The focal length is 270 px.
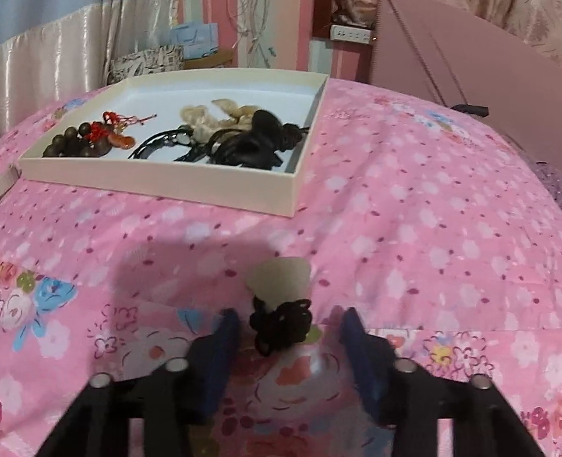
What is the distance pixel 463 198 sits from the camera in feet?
0.622

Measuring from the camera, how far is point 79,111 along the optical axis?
0.280m

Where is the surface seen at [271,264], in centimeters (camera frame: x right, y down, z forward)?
(-0.5, 1.9, 14.5)

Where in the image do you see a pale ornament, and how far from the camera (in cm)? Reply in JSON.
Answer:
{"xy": [282, 306], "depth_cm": 11.5}

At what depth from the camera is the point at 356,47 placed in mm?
840

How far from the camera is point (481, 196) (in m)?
0.194

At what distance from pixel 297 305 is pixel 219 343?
41 millimetres

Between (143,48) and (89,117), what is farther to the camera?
(143,48)

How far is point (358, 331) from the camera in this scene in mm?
93

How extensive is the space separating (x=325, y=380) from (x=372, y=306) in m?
0.046

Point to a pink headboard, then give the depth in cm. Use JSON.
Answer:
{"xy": [486, 79], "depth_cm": 67.1}

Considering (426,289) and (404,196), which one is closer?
(426,289)

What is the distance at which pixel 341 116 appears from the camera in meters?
0.280

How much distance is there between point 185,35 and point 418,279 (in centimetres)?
114.8

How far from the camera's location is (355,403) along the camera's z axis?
0.094 meters

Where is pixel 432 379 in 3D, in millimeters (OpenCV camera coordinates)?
(45, 45, 62)

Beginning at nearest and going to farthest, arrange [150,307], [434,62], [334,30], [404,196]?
1. [150,307]
2. [404,196]
3. [434,62]
4. [334,30]

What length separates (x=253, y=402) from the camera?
9.5cm

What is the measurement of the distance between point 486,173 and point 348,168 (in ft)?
0.554

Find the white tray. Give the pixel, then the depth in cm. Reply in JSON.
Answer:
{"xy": [157, 179], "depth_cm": 17.3}
